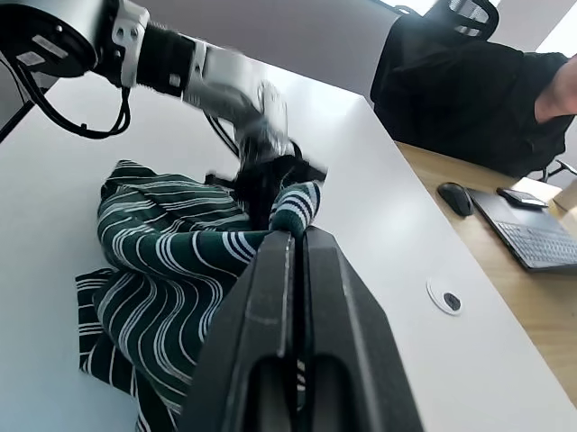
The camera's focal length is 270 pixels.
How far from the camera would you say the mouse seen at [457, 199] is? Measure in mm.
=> 667mm.
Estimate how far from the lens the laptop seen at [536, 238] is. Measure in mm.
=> 680mm.
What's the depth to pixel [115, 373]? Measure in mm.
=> 220mm.
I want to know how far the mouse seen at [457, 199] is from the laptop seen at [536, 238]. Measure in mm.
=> 229mm.
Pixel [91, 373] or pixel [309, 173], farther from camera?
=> Pixel [309, 173].
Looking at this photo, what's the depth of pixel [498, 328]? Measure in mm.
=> 421mm.
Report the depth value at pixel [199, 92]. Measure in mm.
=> 274mm.
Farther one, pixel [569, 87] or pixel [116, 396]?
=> Pixel [569, 87].
